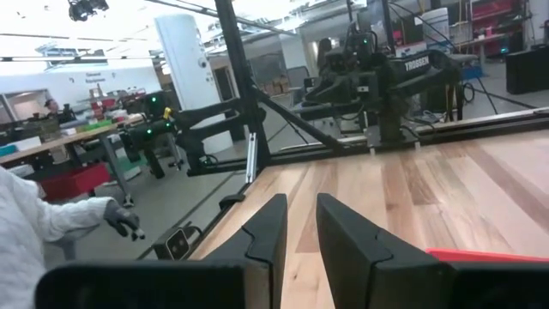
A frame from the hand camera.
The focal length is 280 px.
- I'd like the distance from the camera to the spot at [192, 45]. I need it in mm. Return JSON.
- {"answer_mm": 3775}
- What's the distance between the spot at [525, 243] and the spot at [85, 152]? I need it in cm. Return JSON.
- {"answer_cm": 335}
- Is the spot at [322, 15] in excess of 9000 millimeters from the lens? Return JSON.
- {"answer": false}
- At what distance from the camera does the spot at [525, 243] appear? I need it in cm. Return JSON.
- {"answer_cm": 32}
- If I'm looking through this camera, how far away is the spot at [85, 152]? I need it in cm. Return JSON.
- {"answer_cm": 282}
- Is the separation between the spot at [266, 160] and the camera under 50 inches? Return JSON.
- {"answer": true}
